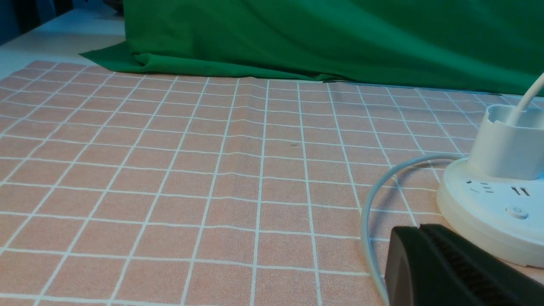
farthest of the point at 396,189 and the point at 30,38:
The point at 30,38
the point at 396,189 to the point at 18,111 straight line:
18.7 inches
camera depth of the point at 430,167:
17.4 inches
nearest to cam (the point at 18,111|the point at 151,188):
The point at 151,188
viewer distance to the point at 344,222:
14.0 inches
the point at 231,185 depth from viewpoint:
15.4 inches
